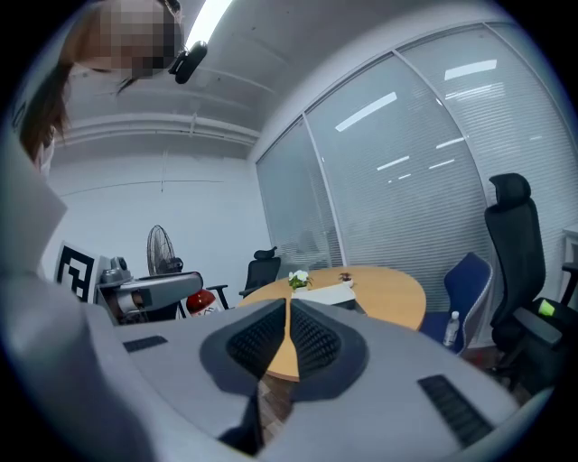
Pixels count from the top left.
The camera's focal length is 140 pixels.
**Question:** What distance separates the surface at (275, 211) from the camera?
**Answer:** 1.80 m

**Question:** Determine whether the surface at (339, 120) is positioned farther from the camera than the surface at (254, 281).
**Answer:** no

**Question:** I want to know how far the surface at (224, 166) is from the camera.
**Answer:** 1.93 m

